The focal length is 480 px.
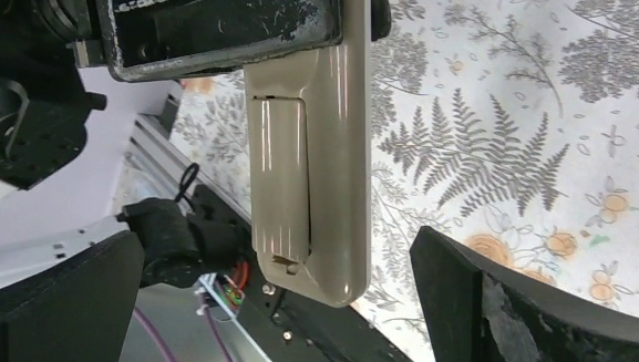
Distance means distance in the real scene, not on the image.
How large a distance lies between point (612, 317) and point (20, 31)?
25.9 cm

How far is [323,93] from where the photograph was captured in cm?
15.2

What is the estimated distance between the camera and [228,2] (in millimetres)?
148

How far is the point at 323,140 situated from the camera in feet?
0.512

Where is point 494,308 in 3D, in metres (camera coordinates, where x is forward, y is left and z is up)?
(0.096, -0.034, -0.025)

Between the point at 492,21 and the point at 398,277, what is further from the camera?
the point at 398,277

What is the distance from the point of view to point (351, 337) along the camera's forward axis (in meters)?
0.468

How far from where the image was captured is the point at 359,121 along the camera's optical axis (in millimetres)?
153

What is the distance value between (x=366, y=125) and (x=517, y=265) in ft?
0.877

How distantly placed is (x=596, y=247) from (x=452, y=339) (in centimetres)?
27.1

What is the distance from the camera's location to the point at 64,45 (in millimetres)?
230

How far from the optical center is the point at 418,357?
424mm

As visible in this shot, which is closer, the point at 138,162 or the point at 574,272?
the point at 574,272

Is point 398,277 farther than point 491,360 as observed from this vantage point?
Yes

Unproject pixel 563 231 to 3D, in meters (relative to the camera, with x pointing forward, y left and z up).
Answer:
(0.354, -0.172, -0.036)

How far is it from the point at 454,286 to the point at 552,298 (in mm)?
27

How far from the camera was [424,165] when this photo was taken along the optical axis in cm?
42.4

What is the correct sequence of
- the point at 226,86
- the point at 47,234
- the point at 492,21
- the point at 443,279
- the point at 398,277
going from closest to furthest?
1. the point at 443,279
2. the point at 492,21
3. the point at 398,277
4. the point at 226,86
5. the point at 47,234

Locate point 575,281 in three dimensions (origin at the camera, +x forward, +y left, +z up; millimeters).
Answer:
(349, -178, -70)

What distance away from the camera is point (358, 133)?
0.507 ft

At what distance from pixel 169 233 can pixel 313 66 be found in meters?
0.363

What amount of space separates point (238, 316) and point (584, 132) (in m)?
0.411

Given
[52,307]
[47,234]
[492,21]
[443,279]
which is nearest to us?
[52,307]
